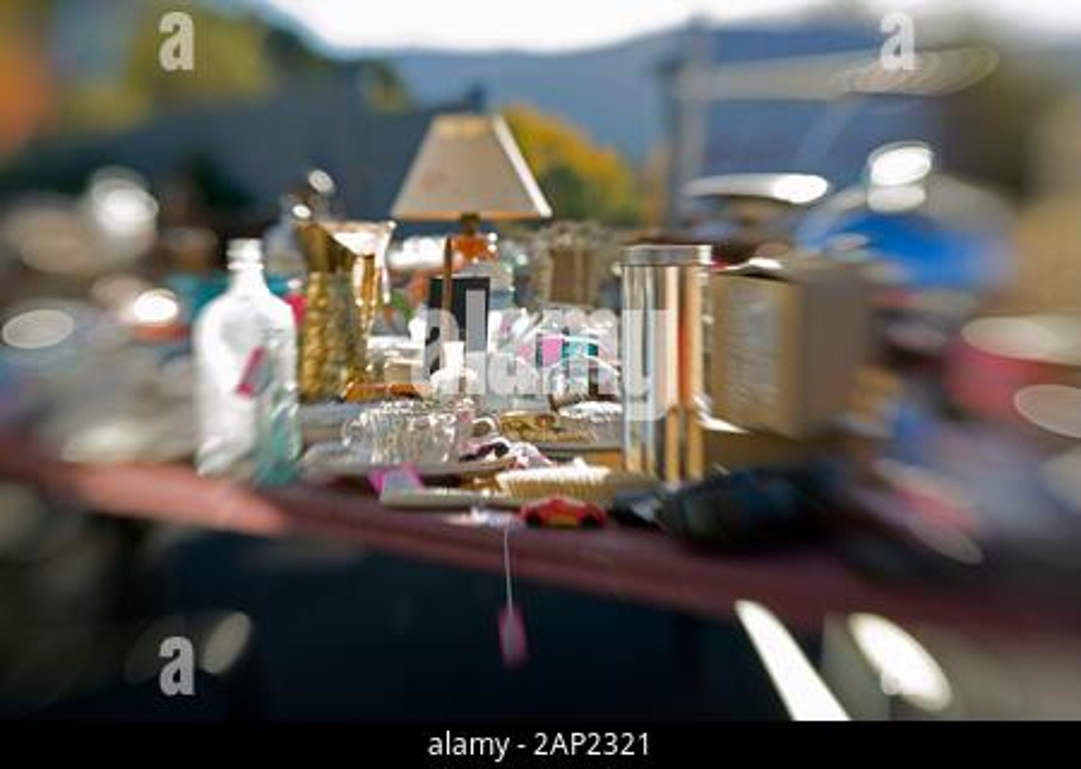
[request] i need the depth for the small box @ column 786, row 344
1: 0.87m 2: 1.75m 3: 3.49m
[reply] 2
[request] i need the depth for the metal canister
1: 3.93m 2: 1.93m
[reply] 2
[request] i need the depth for the white glass bottle @ column 243, row 371
1: 4.11m 2: 2.88m 3: 2.02m 4: 5.86m
[reply] 3
[request] i need the depth for the lamp
1: 1.34m 2: 8.65m 3: 2.49m 4: 4.65m
[reply] 3
[request] Am I right that the white glass bottle @ column 243, row 371 is wider than 0.2m?
1: Yes 2: No
[reply] 2
